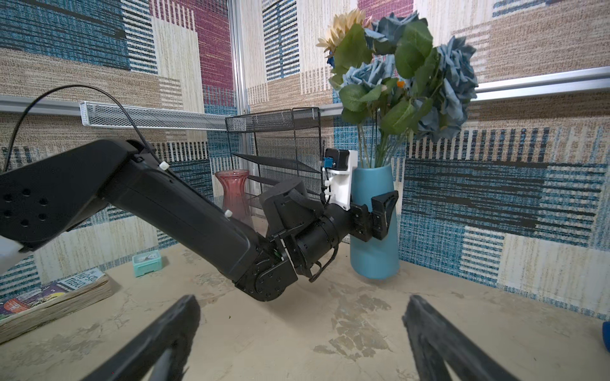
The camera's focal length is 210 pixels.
Q1. For the point at column 485, row 48 and the point at column 185, row 335, which is farther from the camera? Answer in a sentence.
A1. The more distant is the point at column 485, row 48.

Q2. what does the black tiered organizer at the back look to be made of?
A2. It looks like black metal wire mesh.

Q3. I'm checking: the point at column 530, row 116 further than 0.2 metres from the camera? Write 1 for yes and 0 for no.
A3. 1

Q4. What's the depth to the point at column 422, row 282? Tell me briefly.
A4. About 0.480 metres from the camera.

Q5. What's the distance from my viewpoint to the blue vase located at column 372, row 251? Tell me briefly.
A5. Roughly 0.415 metres.

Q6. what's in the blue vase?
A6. A bunch of flowers with green leaves is in the blue vase.

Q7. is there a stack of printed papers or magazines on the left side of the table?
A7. Yes, there's a stack at the left edge of the table.

